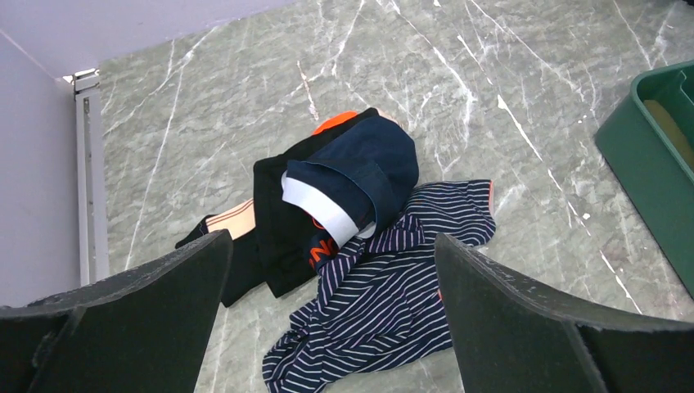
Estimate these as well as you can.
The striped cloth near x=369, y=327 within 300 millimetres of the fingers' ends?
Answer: yes
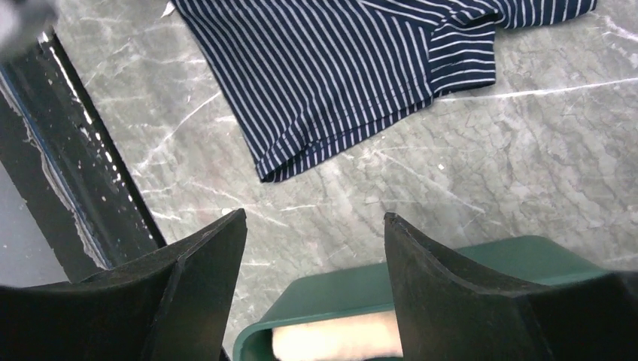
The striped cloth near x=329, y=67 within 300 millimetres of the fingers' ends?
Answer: yes
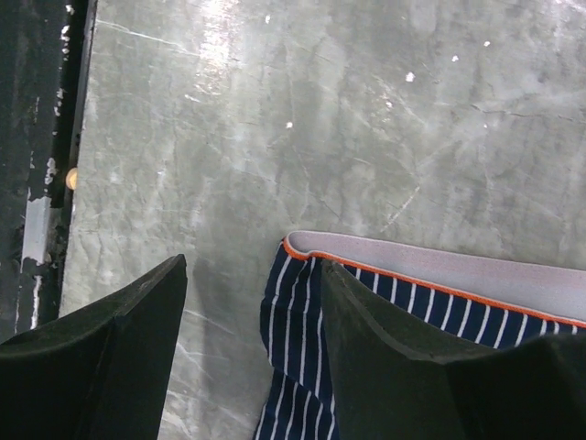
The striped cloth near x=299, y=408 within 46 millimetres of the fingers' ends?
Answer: no
